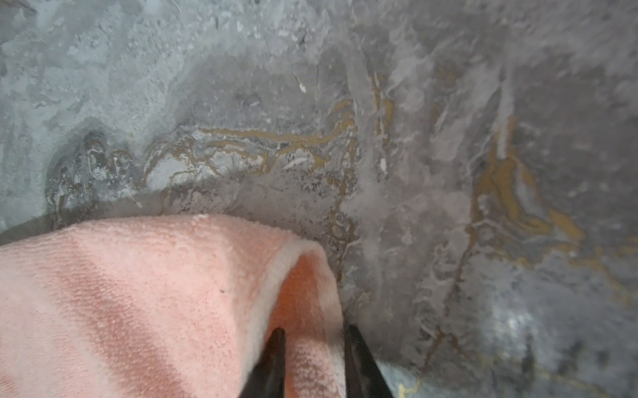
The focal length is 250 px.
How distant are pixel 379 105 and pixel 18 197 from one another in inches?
9.99

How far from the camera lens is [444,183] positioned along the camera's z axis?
0.251ft

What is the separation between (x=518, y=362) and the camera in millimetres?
78

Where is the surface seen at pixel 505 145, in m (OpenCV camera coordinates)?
(0.051, -0.014, 0.070)

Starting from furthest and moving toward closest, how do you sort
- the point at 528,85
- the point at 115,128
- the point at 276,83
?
the point at 115,128 > the point at 276,83 > the point at 528,85

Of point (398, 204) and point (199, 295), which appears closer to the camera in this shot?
point (398, 204)

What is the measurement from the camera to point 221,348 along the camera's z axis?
0.110 m

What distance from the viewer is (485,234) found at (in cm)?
7.5

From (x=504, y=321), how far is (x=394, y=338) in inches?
1.36

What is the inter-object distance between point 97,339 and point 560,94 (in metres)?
0.224

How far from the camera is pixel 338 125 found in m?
0.085

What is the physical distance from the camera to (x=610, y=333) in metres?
0.069

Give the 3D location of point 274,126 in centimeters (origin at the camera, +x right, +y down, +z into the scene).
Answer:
(-1.7, -2.5, 9.4)

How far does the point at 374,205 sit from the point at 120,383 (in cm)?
16.8

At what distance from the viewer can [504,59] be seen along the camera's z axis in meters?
0.067

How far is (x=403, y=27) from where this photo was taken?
73 mm

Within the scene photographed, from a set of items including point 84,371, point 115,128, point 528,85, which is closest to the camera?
point 528,85

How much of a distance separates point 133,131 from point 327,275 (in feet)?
0.370

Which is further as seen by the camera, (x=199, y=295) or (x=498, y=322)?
(x=199, y=295)

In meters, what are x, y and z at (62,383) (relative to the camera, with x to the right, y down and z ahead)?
(-0.170, 0.115, 0.163)

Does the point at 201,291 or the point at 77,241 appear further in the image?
the point at 77,241

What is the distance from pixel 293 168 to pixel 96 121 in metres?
0.116

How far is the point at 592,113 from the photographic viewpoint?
0.205ft
